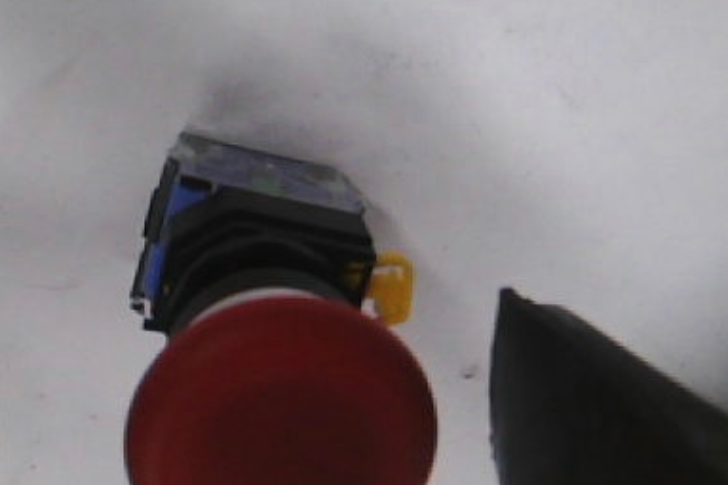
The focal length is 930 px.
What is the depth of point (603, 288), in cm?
19.5
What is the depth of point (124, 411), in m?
0.197
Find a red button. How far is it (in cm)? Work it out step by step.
Pixel: (282, 419)
Edge pixels: (126, 439), (436, 439)
Size in pixels = 436 - 126 = 310 px
Real size ≈ 3.8 cm
Depth = focal length × real size / size in pixels = 930 × 3.8 / 310 = 11.4 cm
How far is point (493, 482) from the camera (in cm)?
20.8
